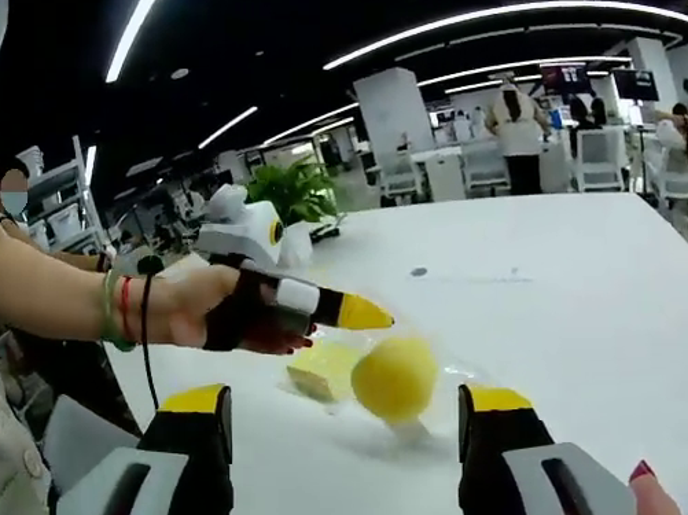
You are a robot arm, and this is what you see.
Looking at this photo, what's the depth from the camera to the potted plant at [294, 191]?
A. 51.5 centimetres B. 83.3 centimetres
B
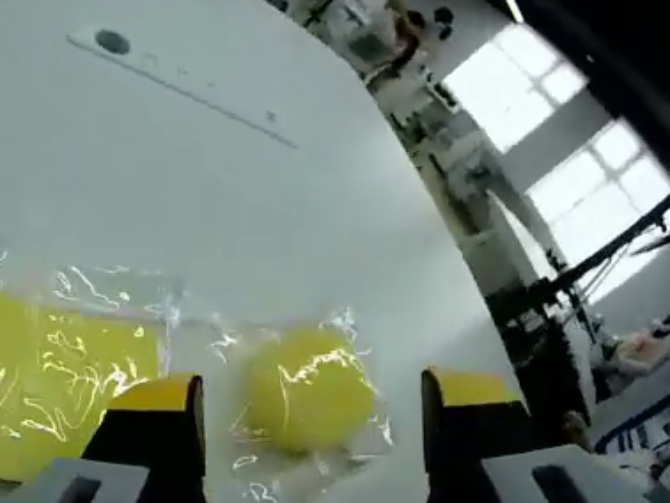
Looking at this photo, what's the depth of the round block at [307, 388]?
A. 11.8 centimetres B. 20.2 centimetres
B
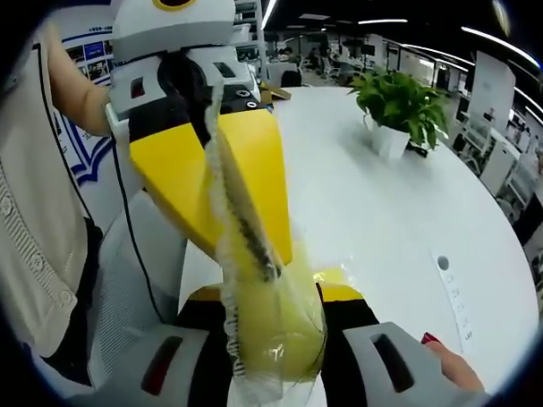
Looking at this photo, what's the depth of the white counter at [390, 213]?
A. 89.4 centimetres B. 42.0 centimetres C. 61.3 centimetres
B
